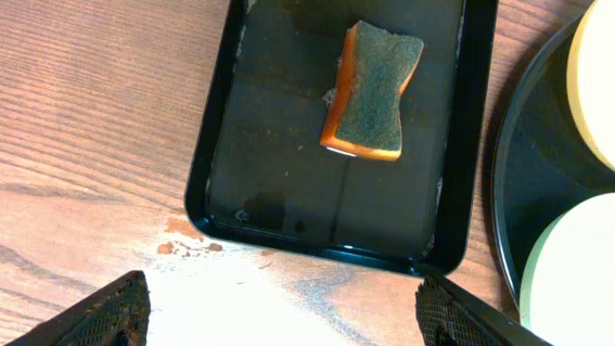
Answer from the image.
How deep is the smaller rectangular black tray at <286, 196> relative to the fingertips, in the gripper's pointing direction? Use centimeters. Just the number.
Answer:
15.5
How much space is there between your fingertips and the round tray at <549, 173>? Use centimeters. Just the number.
Answer:
28.0
How far across, left or right, is the smaller rectangular black tray at <286, 196> from the jaws? Use centimeters.
Answer:
0.3 to the right
